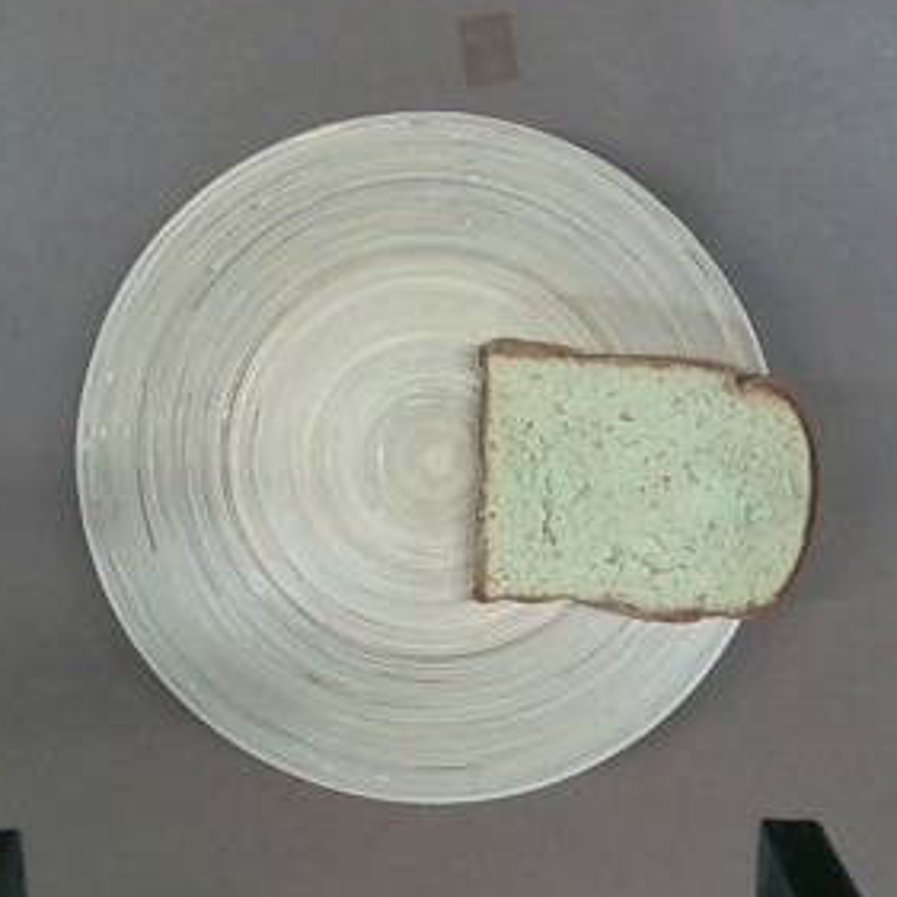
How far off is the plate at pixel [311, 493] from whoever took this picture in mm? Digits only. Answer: 564
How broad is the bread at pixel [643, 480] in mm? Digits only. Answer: 141
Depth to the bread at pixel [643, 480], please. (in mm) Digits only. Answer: 521
